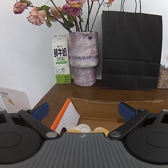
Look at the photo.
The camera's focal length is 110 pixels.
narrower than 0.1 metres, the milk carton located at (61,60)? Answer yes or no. yes
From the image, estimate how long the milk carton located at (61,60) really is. Around 0.237 metres, longest side.
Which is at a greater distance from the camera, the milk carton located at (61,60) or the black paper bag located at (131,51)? The milk carton.
